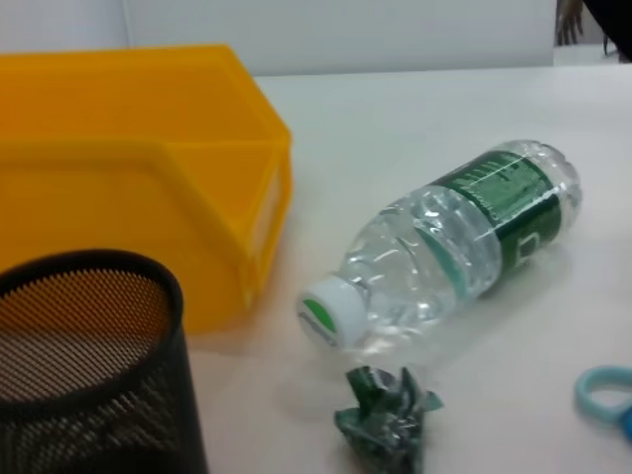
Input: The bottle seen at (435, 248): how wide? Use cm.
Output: 5.7 centimeters
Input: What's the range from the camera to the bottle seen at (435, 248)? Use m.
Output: About 0.368 meters.
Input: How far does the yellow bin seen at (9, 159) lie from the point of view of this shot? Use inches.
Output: It's about 14.6 inches away.
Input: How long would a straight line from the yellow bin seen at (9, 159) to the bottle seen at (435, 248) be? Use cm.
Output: I'd say 20.3 centimeters.
